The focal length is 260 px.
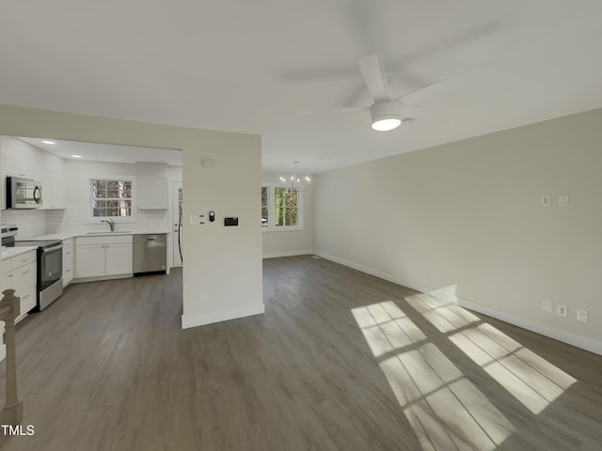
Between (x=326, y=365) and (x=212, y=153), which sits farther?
(x=212, y=153)

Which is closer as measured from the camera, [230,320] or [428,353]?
[428,353]

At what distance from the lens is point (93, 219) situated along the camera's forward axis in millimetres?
5609

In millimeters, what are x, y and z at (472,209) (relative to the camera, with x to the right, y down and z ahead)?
(2509, -241, 3756)

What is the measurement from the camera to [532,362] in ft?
8.20

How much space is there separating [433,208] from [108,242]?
620 centimetres

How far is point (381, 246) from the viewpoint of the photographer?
5473mm

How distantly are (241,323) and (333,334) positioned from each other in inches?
47.2

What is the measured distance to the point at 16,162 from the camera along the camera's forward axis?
3646 millimetres

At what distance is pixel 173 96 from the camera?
2322mm

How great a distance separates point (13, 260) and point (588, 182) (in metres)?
6.47

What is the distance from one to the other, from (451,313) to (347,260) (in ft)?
10.0

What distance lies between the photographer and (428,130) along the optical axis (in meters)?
3.40

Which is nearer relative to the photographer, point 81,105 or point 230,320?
point 81,105

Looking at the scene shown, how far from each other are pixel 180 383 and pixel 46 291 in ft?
10.2

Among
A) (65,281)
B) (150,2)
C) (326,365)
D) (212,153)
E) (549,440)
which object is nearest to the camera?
(150,2)

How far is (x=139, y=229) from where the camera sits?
5.90m

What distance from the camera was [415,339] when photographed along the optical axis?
2943 millimetres

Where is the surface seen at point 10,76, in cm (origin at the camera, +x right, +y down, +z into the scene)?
(-226, -116, 200)

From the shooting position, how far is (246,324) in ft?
10.9

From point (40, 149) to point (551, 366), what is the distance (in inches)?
298

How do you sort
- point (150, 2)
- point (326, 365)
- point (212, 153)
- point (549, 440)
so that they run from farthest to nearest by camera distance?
point (212, 153) → point (326, 365) → point (549, 440) → point (150, 2)

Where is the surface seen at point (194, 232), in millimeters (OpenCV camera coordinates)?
(-1343, 89, 3232)
